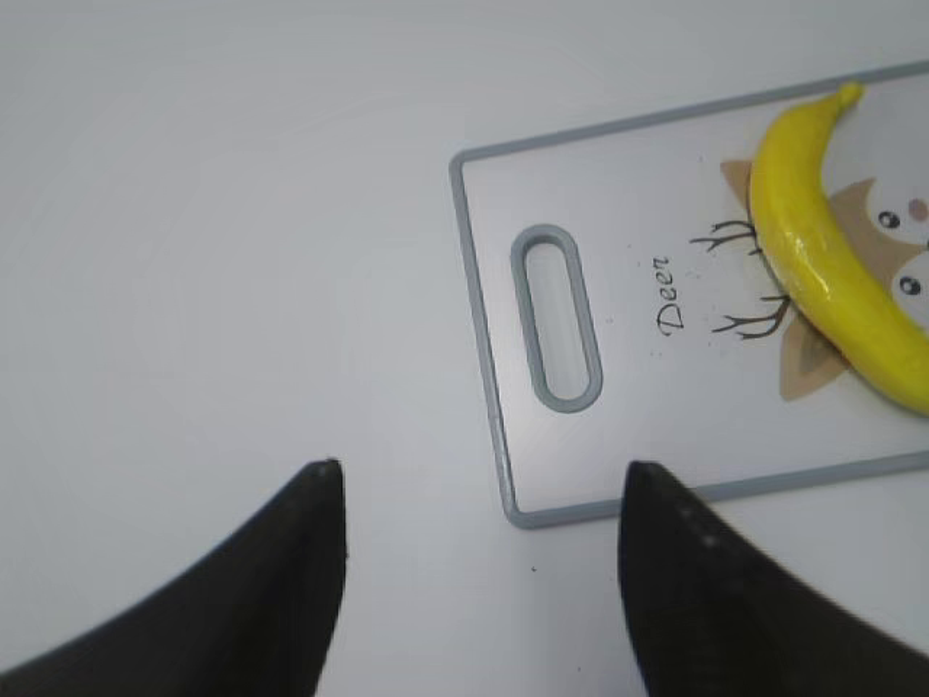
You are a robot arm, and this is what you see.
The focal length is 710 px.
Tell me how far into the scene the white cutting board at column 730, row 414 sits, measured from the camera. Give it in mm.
395 millimeters
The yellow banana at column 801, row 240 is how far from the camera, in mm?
379 millimeters
